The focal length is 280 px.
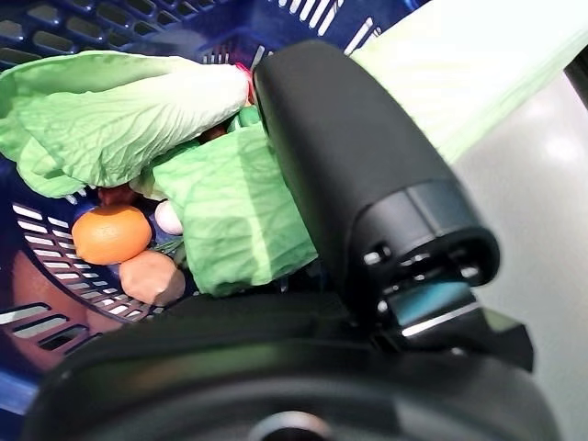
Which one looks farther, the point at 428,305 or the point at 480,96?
the point at 480,96

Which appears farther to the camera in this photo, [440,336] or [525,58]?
[525,58]

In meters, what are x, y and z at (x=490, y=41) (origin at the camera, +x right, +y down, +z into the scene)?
(0.081, -0.071, 0.113)

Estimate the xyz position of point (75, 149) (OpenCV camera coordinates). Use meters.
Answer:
(-0.163, -0.050, 0.211)

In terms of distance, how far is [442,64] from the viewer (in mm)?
113

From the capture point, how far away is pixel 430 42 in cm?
11.6

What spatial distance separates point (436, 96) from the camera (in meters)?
0.111

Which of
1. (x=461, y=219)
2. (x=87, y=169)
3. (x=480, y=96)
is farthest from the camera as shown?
(x=87, y=169)

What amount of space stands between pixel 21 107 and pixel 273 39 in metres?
0.299

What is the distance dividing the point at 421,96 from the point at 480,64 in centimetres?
2.8

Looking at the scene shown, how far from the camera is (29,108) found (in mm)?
202

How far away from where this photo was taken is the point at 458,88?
112 mm

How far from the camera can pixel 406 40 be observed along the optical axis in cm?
11.8

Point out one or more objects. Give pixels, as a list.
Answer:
- orange (110, 234)

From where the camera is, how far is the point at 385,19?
0.303 m

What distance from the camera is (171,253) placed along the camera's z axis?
0.384m

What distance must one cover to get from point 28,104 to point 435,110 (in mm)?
270

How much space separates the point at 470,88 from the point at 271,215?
95mm
